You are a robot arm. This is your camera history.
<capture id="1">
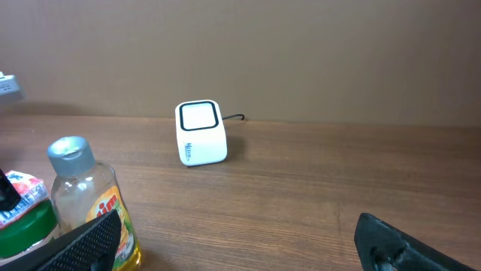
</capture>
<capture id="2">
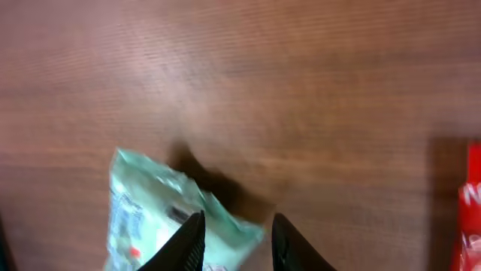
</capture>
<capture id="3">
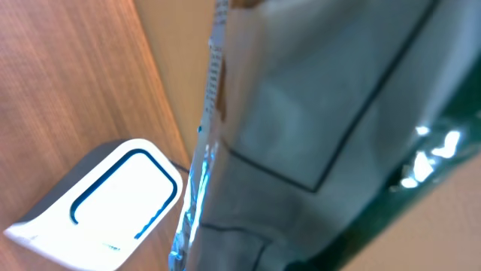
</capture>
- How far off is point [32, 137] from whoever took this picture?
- 9.0 in
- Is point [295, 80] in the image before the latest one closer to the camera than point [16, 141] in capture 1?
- yep
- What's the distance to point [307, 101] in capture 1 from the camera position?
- 23.2 in
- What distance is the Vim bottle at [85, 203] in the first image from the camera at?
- 8.5 in
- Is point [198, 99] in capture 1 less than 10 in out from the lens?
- nope
